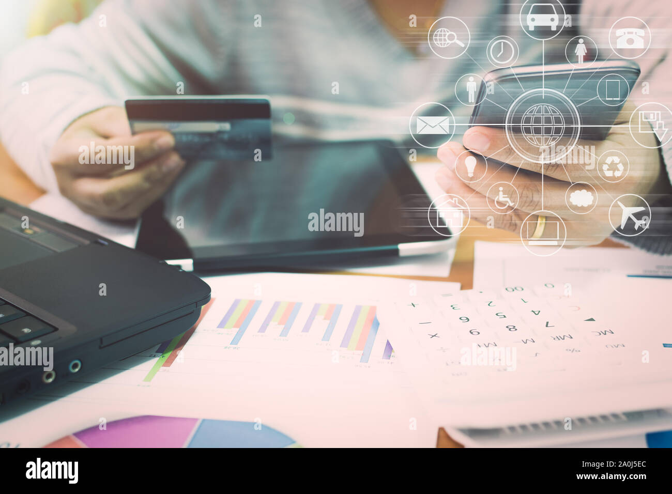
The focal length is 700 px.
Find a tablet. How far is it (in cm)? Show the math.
Position in the image: (292, 208)
Endpoints: (141, 221), (429, 200)
Span in the image = sqrt((429 - 141)^2 + (221 - 200)^2) = 289 px
Actual span ≈ 17.5 cm
Distance = focal length * actual span / span in the image = 700 * 17.5 / 289 = 42.4 cm
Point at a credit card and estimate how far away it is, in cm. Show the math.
Position in the image: (208, 125)
Endpoints: (127, 113), (269, 134)
Span in the image = sqrt((269 - 127)^2 + (134 - 113)^2) = 144 px
Actual span ≈ 8.6 cm
Distance = focal length * actual span / span in the image = 700 * 8.6 / 144 = 41.8 cm
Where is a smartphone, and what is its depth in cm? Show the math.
Position in the image: (558, 87)
Endpoints: (476, 101), (631, 90)
Span in the image = sqrt((631 - 476)^2 + (101 - 90)^2) = 155 px
Actual span ≈ 7.8 cm
Distance = focal length * actual span / span in the image = 700 * 7.8 / 155 = 35.2 cm
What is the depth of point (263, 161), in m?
0.461
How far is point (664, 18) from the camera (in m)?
0.373
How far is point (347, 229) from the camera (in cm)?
41.6
